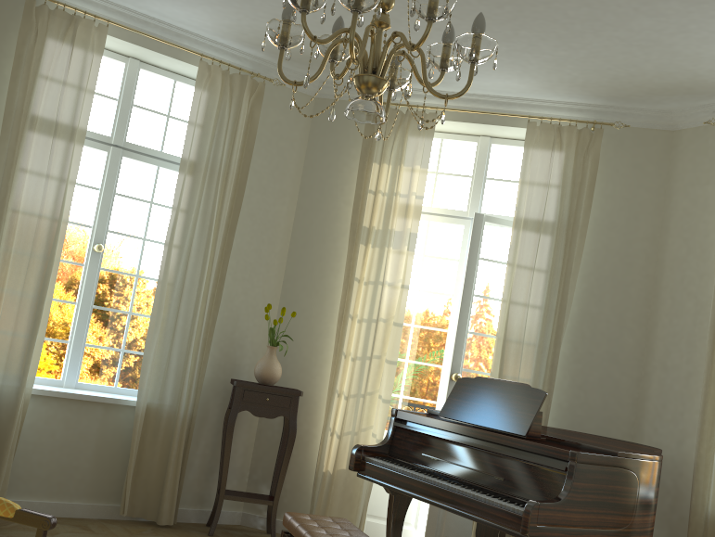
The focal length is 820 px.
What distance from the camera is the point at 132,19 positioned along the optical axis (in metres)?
5.91

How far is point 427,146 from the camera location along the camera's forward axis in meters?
6.37

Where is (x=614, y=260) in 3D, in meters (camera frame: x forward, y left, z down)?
(6.15, -1.91, -0.06)

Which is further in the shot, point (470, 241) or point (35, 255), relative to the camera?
point (470, 241)

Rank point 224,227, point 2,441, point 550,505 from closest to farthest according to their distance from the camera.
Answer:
point 550,505 < point 2,441 < point 224,227

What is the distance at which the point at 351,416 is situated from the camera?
6180 mm

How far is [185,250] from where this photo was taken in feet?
19.8

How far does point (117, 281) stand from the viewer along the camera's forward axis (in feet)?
20.4

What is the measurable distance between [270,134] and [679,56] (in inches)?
120

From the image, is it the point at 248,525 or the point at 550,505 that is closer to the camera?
the point at 550,505

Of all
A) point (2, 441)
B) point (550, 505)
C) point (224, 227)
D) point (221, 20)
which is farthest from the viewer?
point (224, 227)

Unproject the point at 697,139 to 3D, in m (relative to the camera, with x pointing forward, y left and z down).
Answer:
(6.01, -2.46, -0.93)

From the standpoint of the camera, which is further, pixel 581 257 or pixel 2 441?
pixel 581 257

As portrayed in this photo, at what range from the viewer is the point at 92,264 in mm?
6079

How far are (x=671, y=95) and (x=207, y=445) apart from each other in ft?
13.9

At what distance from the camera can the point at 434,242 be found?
6.76m

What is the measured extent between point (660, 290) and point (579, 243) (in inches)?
26.6

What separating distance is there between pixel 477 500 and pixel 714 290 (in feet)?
7.93

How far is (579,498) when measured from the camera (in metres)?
3.86

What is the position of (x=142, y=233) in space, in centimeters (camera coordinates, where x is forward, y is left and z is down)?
(632, 166, -27)

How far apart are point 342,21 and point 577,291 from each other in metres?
3.88

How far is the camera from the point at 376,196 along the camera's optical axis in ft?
21.0

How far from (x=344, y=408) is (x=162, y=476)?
1410mm
